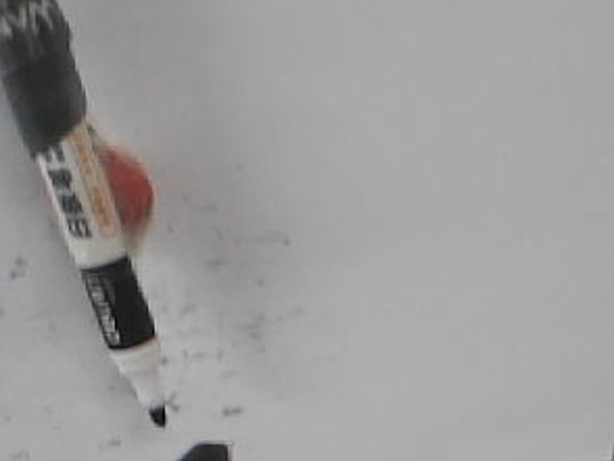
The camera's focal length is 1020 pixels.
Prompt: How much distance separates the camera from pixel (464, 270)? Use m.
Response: 0.332

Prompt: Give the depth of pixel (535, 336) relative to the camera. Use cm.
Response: 34.1

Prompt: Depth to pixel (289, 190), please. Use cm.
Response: 31.9

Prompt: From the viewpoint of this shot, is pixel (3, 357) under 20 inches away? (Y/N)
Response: Y

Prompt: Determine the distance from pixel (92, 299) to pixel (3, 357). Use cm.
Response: 5.0

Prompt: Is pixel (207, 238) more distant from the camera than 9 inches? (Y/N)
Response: Y

